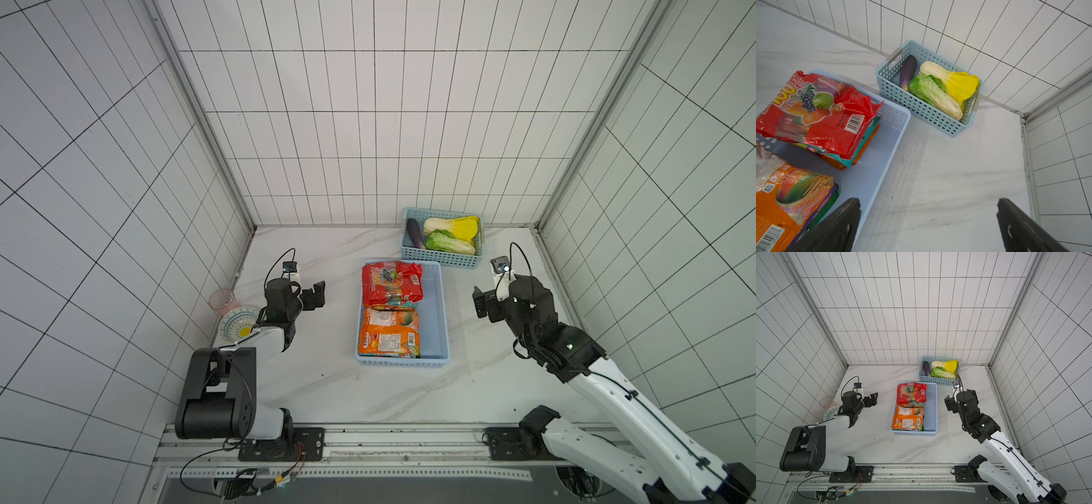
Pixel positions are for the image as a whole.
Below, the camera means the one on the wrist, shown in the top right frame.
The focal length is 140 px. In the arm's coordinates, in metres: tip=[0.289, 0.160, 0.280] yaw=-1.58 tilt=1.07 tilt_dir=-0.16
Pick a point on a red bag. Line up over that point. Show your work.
Red bag: at (818, 116)
Going straight down, the gripper lands at: (897, 220)
Gap right in the picture ~ -0.160 m
Gap up in the picture ~ 0.135 m
Picture right, in the arm's axes = (cos(yaw), sin(yaw)) = (cos(-1.58), sin(-1.58)) = (-0.009, -1.000)
Picture up, in the arm's axes = (-sin(yaw), cos(yaw)) = (1.000, -0.009)
Move = gap right * picture right + gap up * picture up = -0.160 * (-0.009, -1.000) + 0.135 * (1.000, -0.009) = (0.136, 0.159) m
Goal = tip + move = (0.289, 0.160) + (0.136, 0.159) = (0.425, 0.319) m
Length of the move = sqrt(0.136**2 + 0.159**2) = 0.209 m
Lined up before the move (within 0.02 m)? 0.209 >= 0.02, so no
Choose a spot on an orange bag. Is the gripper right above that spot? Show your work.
Orange bag: at (763, 195)
Going straight down, the gripper lands at: (897, 220)
Gap right in the picture ~ -0.204 m
Gap up in the picture ~ 0.023 m
Picture right, in the arm's axes = (cos(yaw), sin(yaw)) = (cos(-1.58), sin(-1.58)) = (-0.009, -1.000)
Picture up, in the arm's axes = (-sin(yaw), cos(yaw)) = (1.000, -0.009)
Move = gap right * picture right + gap up * picture up = -0.204 * (-0.009, -1.000) + 0.023 * (1.000, -0.009) = (0.025, 0.204) m
Goal = tip + move = (0.289, 0.160) + (0.025, 0.204) = (0.314, 0.364) m
Length of the move = sqrt(0.025**2 + 0.204**2) = 0.206 m
Lined up (within 0.02 m)? 0.206 >= 0.02, so no
